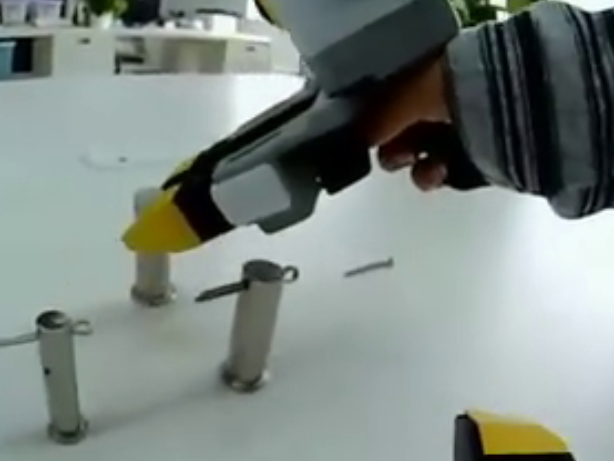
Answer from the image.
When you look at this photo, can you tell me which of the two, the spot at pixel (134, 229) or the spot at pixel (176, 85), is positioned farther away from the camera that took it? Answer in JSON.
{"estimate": "spot at pixel (176, 85)"}
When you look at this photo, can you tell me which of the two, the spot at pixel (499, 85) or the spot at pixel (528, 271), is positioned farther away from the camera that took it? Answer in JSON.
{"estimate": "spot at pixel (528, 271)"}
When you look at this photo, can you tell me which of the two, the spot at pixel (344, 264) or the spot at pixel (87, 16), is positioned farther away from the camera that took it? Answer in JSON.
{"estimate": "spot at pixel (87, 16)"}
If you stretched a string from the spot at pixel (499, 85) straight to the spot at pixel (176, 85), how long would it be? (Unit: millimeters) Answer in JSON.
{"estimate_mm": 925}
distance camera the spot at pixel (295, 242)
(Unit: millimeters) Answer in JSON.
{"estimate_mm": 381}
